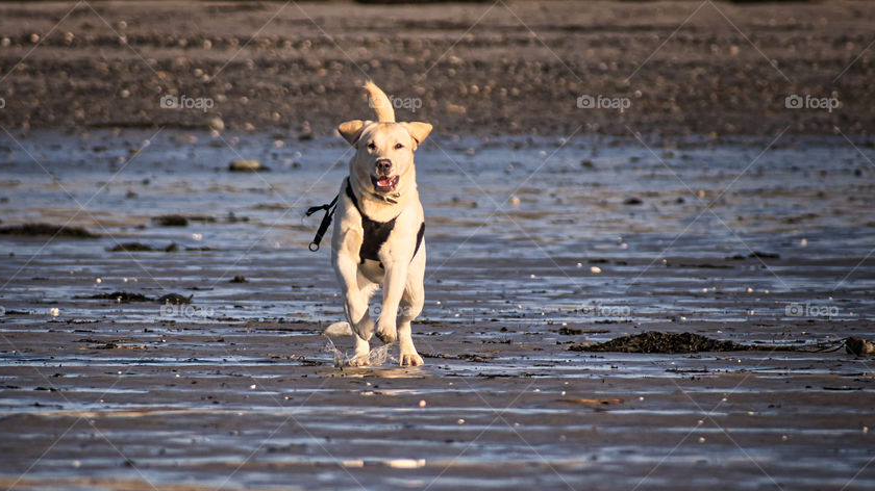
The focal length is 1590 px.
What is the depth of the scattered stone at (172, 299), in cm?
1346.1
